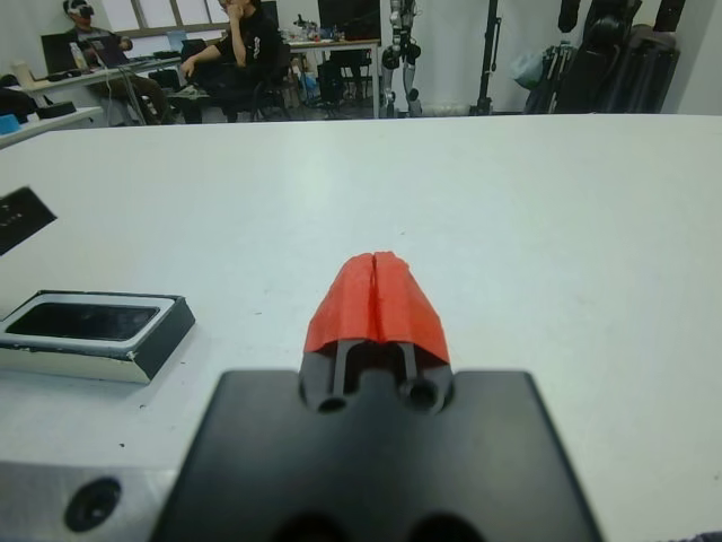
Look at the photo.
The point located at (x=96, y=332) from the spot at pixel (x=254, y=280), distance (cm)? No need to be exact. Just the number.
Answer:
9
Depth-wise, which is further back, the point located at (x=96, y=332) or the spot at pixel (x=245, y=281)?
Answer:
spot at pixel (x=245, y=281)
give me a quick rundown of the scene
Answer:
A gripper with red-covered fingertips is over a mostly empty white table, with a flat box-like item and part of a dark object on the left. Behind it is a workspace with people sitting near desks, one of them wearing a headset. Some robotic-looking hardware and dark gear stand along the back wall.
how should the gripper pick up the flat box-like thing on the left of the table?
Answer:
Line the fingers up across its narrower sides and close gently so it doesn't slide or get crushed.
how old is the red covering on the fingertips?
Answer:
Can't tell its age from a photo.
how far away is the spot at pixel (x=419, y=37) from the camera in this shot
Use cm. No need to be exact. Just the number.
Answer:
240
